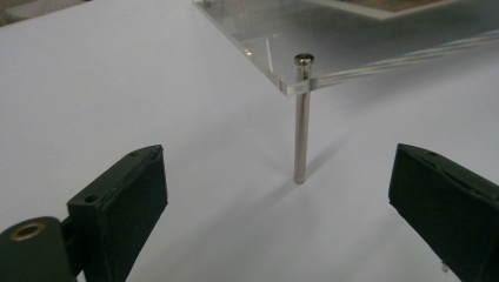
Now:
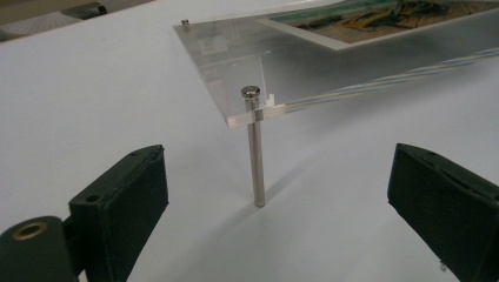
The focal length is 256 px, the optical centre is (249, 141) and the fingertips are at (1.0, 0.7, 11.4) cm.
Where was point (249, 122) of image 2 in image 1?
[302, 92]
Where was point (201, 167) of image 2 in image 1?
[235, 144]
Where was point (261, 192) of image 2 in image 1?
[303, 167]
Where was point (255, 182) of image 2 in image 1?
[298, 157]
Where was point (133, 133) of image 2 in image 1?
[161, 111]
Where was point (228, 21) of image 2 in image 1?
out of view
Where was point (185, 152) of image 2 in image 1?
[217, 128]
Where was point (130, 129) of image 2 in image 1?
[158, 107]
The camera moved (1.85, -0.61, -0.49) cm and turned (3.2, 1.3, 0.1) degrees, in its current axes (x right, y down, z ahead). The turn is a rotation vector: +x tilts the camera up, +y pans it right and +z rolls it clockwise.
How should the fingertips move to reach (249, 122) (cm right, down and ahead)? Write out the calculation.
Same point in image 1: (302, 92)
Lens distortion: small
With the camera's turn undone = (302, 92) rotated by (-3.2, -1.3, -0.1) degrees = (295, 107)
Parallax in x = 295 - 249 = 46 px
Pixels from centre = 295 - 249 = 46 px
Depth = (focal length * move right - pixels from centre * move ahead) / parallax = (256 * 1.85 - 46 * (-0.49)) / 46 = (473.6 - (-22.54)) / 46 = 496.14 / 46 = 10.8 cm
Right of the camera = (x - centre x) * depth / focal length = (249 - 249) * 10.8 / 256 = 0.0 cm
Down from the camera = (y - centre y) * depth / focal length = (122 - 141) * 10.8 / 256 = -0.8 cm
From the fingertips = (right, down, depth) - fingertips = (0.0, -0.8, 10.8) - (1.0, 0.7, 11.4) = (-1.0, -1.5, -0.6) cm
Between the fingers? maybe
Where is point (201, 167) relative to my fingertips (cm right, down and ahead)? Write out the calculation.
Same point in image 1: (235, 144)
Lens distortion: small
With the camera's turn undone = (235, 144) rotated by (-3.2, -1.3, -0.1) degrees = (229, 158)
Parallax in x = 229 - 201 = 28 px
Pixels from centre = 229 - 249 = -20 px
Depth = (focal length * move right - pixels from centre * move ahead) / parallax = (256 * 1.85 - (-20) * (-0.49)) / 28 = (473.6 - 9.8) / 28 = 463.8 / 28 = 16.6 cm
Right of the camera = (x - centre x) * depth / focal length = (201 - 249) * 16.6 / 256 = -3.1 cm
Down from the camera = (y - centre y) * depth / focal length = (167 - 141) * 16.6 / 256 = 1.7 cm
From the fingertips = (right, down, depth) - fingertips = (-3.1, 1.7, 16.6) - (1.0, 0.7, 11.4) = (-4.1, 1.0, 5.2) cm
Between the fingers? no
